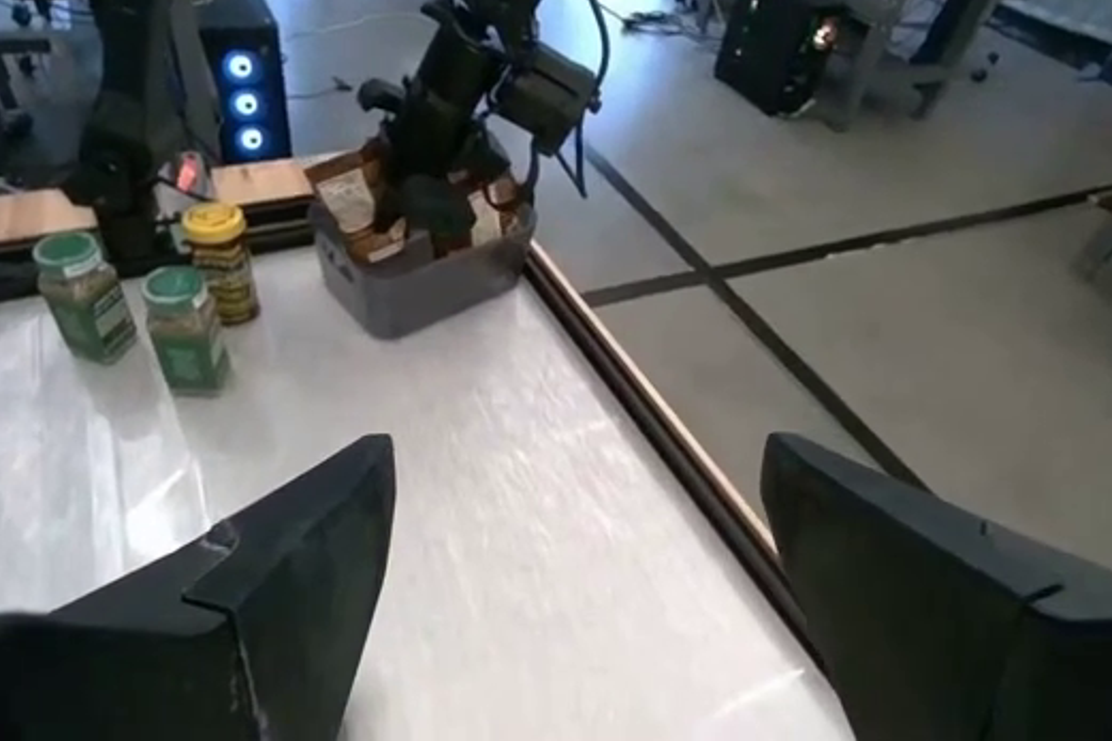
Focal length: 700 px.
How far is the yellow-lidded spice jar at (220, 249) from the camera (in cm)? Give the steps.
Actual span ≈ 11.1 cm
Edge pixels: (209, 203), (239, 323)
Apparent span = √((239 − 209)² + (323 − 203)²) = 124 px
Depth = focal length × actual span ÷ apparent span = 700 × 11.1 ÷ 124 = 62.7 cm
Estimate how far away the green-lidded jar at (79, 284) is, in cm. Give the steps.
Actual span ≈ 11.3 cm
Edge pixels: (55, 235), (117, 359)
Apparent span = √((117 − 55)² + (359 − 235)²) = 139 px
Depth = focal length × actual span ÷ apparent span = 700 × 11.3 ÷ 139 = 56.9 cm
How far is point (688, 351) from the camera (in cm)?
199.7
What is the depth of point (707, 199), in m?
2.676
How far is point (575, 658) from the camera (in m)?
0.466
